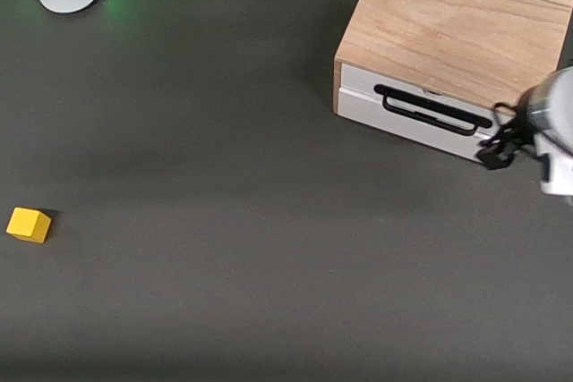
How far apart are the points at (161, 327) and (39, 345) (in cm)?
21.2
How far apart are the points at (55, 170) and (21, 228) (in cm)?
14.3
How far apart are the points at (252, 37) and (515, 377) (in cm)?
81.1
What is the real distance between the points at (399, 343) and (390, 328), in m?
0.029
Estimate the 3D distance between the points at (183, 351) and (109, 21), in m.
0.713
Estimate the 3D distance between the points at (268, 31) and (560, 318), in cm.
77.8
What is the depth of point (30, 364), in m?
1.005
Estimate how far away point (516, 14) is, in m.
0.970
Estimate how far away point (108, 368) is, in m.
1.003
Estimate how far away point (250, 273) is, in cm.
105.4
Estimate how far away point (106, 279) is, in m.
1.059
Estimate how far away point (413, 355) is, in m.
0.992
